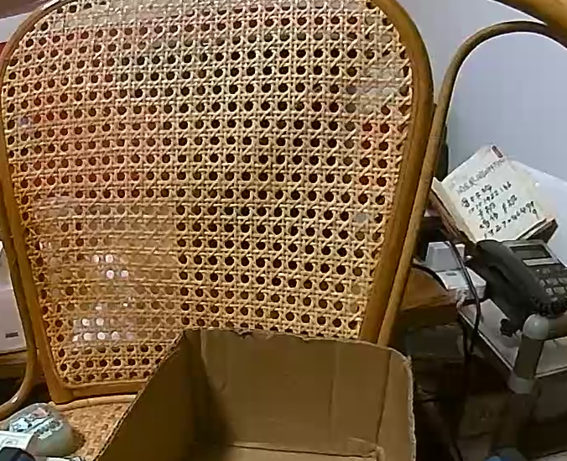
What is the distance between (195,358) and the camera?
0.380 metres

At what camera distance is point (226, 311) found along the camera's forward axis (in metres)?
0.445

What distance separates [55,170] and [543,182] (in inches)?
33.82

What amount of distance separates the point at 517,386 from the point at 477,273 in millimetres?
249

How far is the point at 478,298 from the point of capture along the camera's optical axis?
79.9cm

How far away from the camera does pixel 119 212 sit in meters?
0.436

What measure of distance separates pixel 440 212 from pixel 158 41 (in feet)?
2.075

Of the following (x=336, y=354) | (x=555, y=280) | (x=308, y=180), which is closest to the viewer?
(x=336, y=354)

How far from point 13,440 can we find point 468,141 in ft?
4.192

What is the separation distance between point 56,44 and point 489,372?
0.805 metres

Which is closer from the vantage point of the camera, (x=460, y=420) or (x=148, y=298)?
(x=148, y=298)

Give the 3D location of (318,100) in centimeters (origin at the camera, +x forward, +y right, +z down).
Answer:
(40.2, 2.8, -10.4)

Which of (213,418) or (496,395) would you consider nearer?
(213,418)

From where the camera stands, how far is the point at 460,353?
936 millimetres

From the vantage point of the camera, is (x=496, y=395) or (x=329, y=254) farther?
(x=496, y=395)

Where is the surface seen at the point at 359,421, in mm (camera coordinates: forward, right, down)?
(370, 59, 143)

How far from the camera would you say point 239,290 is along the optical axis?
0.438 metres

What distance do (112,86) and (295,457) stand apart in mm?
343

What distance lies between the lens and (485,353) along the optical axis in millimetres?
714

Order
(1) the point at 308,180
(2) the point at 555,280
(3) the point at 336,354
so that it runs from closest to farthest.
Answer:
(3) the point at 336,354 < (1) the point at 308,180 < (2) the point at 555,280

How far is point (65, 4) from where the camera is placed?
0.414m

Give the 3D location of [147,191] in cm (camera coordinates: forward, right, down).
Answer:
(42.9, -11.5, -3.5)

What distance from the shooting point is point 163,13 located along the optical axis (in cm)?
41.5
